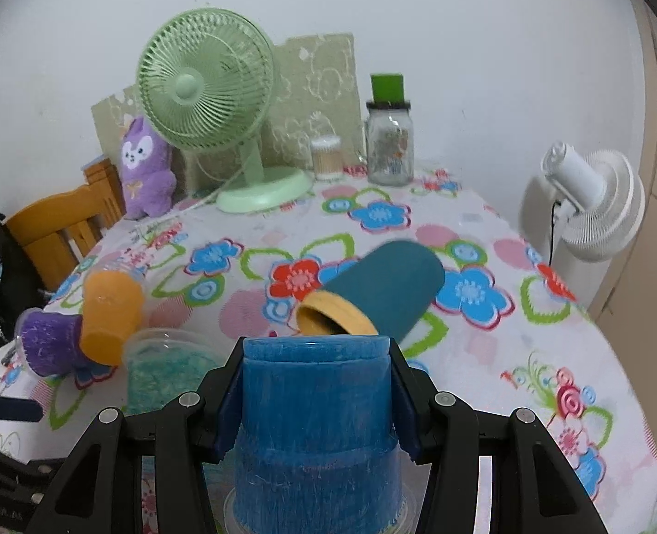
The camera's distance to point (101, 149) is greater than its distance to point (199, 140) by 14 centimetres.
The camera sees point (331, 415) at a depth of 7 centimetres.
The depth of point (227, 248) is 34 centimetres.
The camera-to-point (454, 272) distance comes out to 26 centimetres.
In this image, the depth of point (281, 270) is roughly 29 centimetres.
